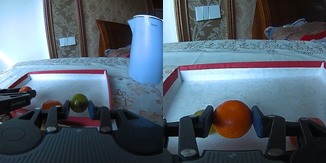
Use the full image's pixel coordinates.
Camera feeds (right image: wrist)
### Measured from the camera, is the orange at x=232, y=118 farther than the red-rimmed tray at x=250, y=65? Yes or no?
No

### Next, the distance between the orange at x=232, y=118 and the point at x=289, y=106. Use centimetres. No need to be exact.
13 cm

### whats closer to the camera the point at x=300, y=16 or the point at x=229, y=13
The point at x=229, y=13

